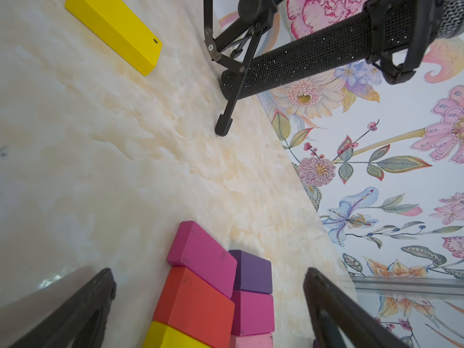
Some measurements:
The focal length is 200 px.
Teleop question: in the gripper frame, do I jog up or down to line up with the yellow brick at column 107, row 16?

Up.

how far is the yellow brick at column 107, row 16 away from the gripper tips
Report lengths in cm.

16.3 cm.

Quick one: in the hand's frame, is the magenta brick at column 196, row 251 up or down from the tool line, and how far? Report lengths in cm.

Down: 2.1 cm.

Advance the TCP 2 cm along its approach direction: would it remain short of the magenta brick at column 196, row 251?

Yes.

